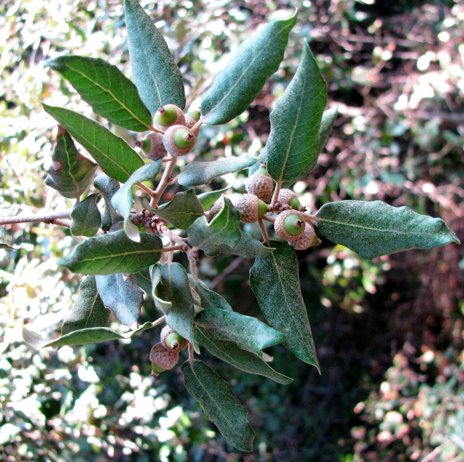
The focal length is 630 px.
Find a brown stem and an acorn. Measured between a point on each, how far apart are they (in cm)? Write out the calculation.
Brown stem: at (162, 183), depth ≈ 24.1 cm
Acorn: at (162, 359), depth ≈ 24.6 cm
Difference in the image plane ≈ 6.8 cm
Depth difference = 24.6 - 24.1 = 0.5 cm
Total distance = sqrt(difference in the image plane^2 + depth difference^2) = sqrt(6.8^2 + 0.5^2) = 6.8 cm
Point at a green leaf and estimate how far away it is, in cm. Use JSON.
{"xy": [380, 228], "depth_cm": 23.8}
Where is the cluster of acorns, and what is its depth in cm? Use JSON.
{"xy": [283, 205], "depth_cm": 24.5}
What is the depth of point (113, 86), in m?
0.22
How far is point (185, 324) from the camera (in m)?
0.22
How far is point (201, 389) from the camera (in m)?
0.26
